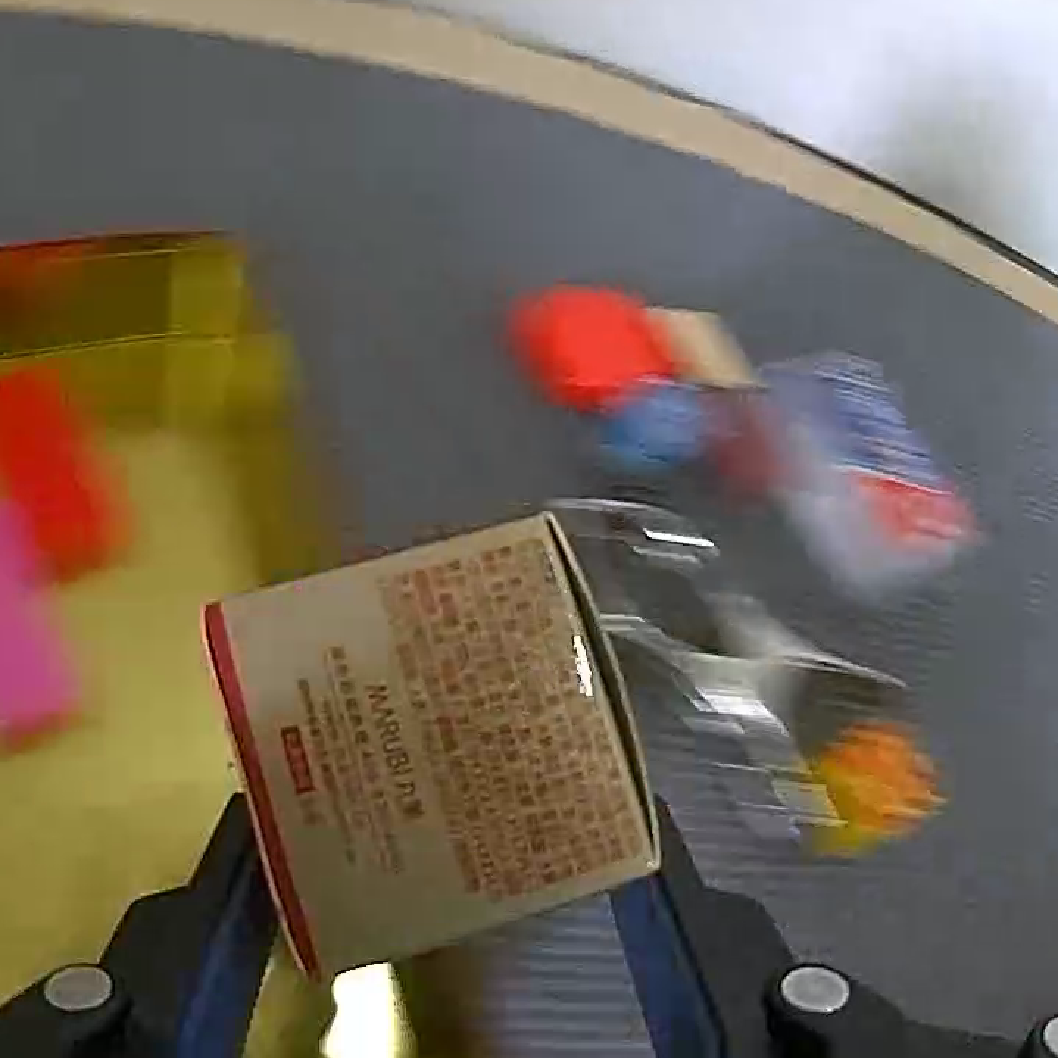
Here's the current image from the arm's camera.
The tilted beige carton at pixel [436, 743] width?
About 1.6in.
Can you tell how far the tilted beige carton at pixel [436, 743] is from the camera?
About 3.7in.
